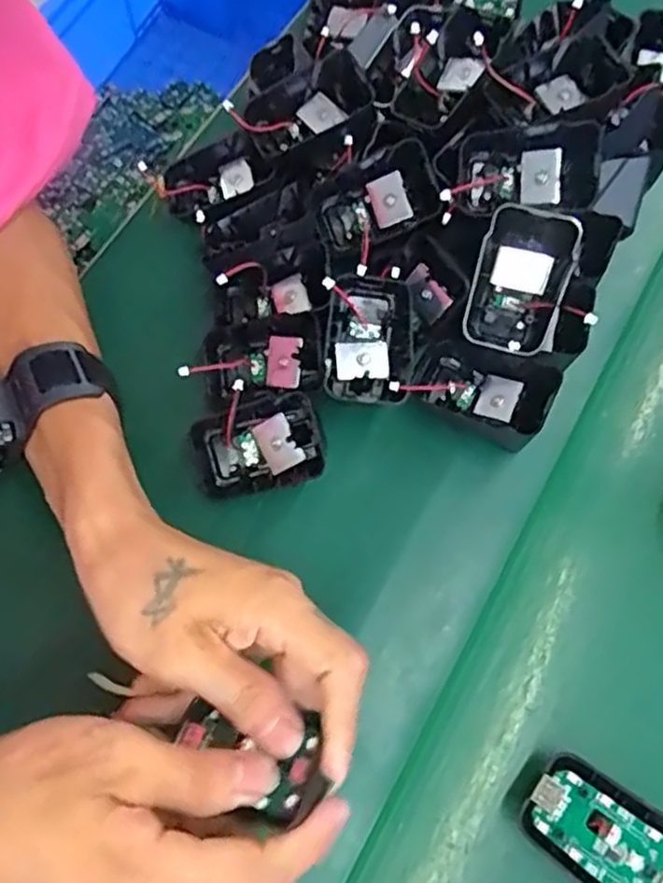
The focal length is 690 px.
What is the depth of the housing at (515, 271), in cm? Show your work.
Edges: (543, 210), (505, 354)
Real size ≈ 7.5 cm
Size in the image = √((543 − 505)² + (354 − 210)²) = 149 px
Depth = focal length × real size / size in the image = 690 × 7.5 / 149 = 34.7 cm
